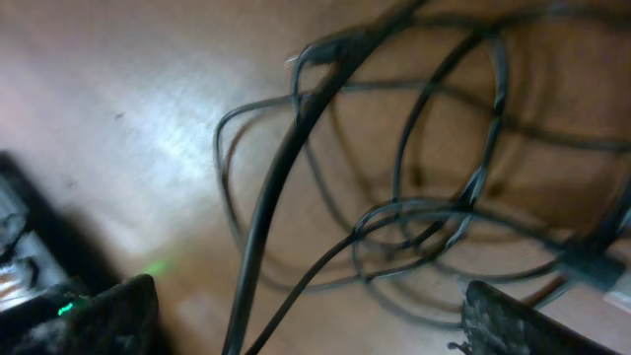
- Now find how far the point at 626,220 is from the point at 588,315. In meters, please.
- approx 0.042 m
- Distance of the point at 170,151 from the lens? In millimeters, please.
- I'd say 223 mm.
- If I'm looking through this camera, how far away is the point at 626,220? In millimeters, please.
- Roughly 120 mm.
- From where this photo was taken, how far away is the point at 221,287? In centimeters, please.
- The depth is 22.2 cm.
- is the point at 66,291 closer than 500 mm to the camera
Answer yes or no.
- yes
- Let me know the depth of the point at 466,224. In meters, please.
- I'd say 0.145 m.
